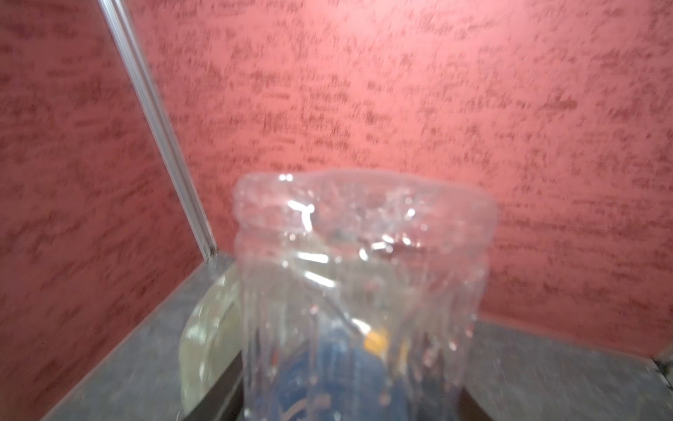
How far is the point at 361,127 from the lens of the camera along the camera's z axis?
450 mm

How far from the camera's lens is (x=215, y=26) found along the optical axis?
0.45 metres

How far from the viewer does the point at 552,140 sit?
36.8 centimetres

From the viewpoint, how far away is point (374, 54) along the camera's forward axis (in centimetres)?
38.4

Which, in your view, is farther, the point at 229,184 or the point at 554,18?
the point at 229,184

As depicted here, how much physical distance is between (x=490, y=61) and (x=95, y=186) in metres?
0.80

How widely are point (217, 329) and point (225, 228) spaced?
0.52 m

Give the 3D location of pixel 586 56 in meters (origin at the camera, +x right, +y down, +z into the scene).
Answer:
(0.336, -0.183, 0.312)

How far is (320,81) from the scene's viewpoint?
43.1cm

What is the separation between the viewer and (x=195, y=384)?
22.6cm

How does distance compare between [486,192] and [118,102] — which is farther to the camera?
[118,102]

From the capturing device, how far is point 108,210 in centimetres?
55.6

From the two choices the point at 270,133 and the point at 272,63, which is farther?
the point at 270,133

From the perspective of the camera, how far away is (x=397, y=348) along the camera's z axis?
5.8 cm

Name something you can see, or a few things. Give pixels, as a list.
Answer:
- crumpled clear bottle (364, 284)

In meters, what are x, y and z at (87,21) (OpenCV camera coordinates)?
(-0.496, -0.347, 0.477)

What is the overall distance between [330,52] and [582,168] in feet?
1.45

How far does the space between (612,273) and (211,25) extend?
87.2 centimetres
